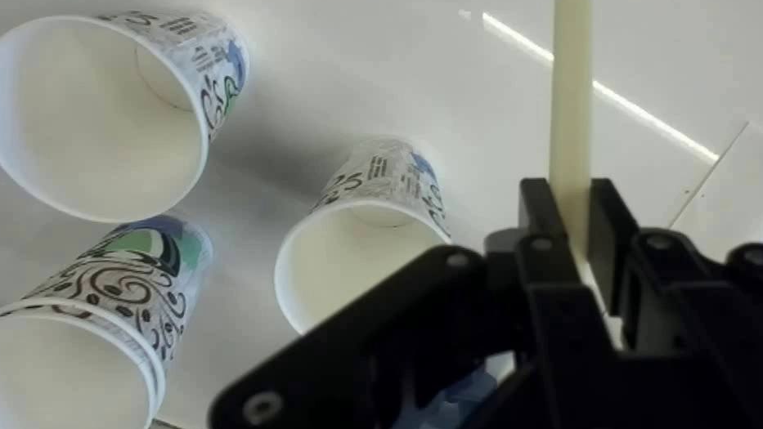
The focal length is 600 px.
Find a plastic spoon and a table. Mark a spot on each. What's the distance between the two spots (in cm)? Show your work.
Plastic spoon: at (572, 74), depth ≈ 16.4 cm
Table: at (393, 2), depth ≈ 34.2 cm
Difference across the image ≈ 9.3 cm
Depth difference = 34.2 − 16.4 = 17.8 cm
Total distance = √(difference across the image² + depth difference²) = √(9.3² + 17.8²) = 20.1 cm
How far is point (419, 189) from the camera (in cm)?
30.0
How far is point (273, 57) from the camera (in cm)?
35.0
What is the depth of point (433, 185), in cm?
33.8
